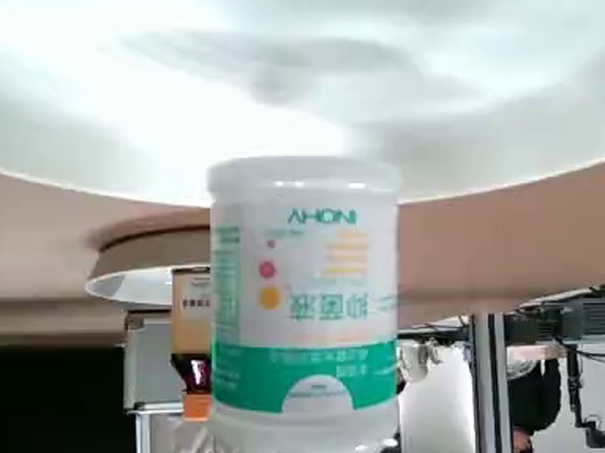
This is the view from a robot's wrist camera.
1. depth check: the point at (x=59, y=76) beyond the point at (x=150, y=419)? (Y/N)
N
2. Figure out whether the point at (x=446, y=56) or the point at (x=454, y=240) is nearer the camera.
the point at (x=446, y=56)
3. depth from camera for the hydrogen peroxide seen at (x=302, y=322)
0.127 metres
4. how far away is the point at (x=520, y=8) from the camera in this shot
0.129 metres
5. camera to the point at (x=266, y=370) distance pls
0.127 metres
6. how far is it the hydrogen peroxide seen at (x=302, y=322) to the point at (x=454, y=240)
0.266 metres
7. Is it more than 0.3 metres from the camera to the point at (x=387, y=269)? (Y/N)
N
